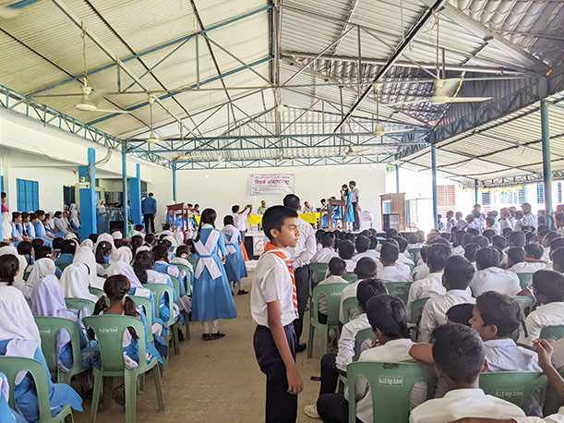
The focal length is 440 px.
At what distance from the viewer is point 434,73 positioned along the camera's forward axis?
32.7ft

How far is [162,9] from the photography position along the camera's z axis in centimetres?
759

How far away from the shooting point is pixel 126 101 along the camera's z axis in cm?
1129

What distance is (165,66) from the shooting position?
10.0m

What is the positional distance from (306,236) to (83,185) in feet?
34.3

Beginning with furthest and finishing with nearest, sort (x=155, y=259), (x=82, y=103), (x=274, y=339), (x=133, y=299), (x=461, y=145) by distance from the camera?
(x=461, y=145)
(x=82, y=103)
(x=155, y=259)
(x=133, y=299)
(x=274, y=339)

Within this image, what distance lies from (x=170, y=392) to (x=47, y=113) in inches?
354

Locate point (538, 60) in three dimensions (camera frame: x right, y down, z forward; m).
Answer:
(4.90, -2.88, 8.32)

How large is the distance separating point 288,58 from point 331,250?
25.3 ft

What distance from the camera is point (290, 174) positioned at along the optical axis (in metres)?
20.7

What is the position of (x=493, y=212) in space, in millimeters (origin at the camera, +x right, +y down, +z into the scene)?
(4846, 32, 9996)

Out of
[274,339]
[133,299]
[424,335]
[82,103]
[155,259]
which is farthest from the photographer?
[82,103]

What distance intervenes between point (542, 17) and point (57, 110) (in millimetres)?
10258

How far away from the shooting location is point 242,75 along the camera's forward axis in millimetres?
12653

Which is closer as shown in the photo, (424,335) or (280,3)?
(424,335)

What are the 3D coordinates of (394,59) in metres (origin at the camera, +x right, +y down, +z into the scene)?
(1.85, -2.49, 7.16)

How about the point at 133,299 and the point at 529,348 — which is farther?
the point at 133,299

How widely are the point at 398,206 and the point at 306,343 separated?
9023 millimetres

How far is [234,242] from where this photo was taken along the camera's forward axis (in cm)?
717

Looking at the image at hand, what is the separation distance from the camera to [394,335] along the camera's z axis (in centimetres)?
221

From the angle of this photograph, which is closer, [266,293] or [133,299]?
[266,293]

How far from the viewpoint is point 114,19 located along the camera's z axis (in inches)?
289

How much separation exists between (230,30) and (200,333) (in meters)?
6.66
